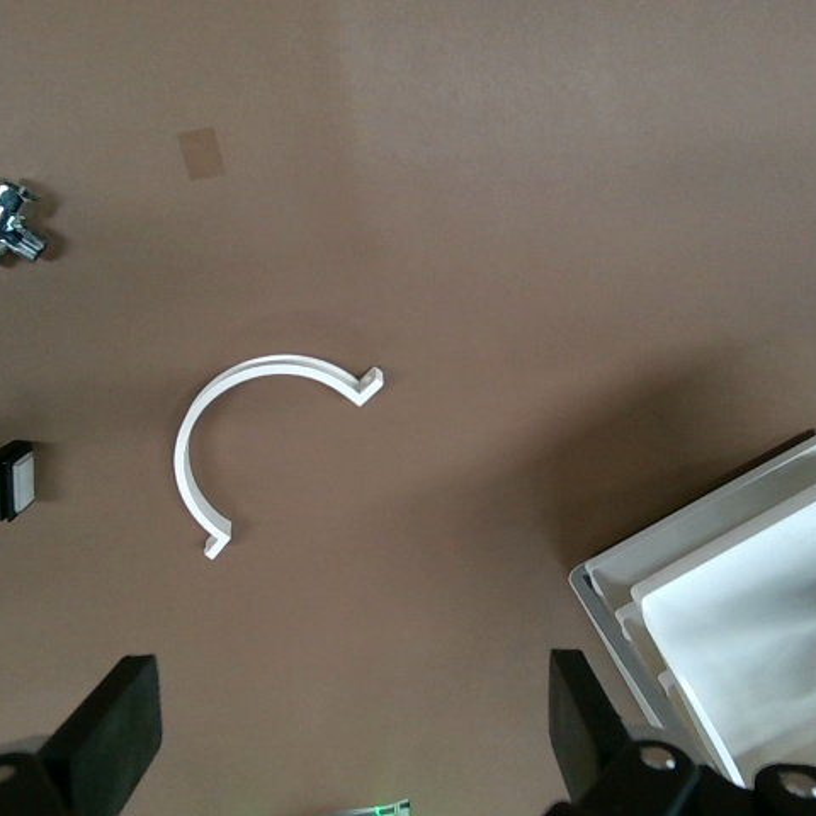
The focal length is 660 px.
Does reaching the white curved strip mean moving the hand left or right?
Left
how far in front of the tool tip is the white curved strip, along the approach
321 mm
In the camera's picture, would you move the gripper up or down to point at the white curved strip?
Up
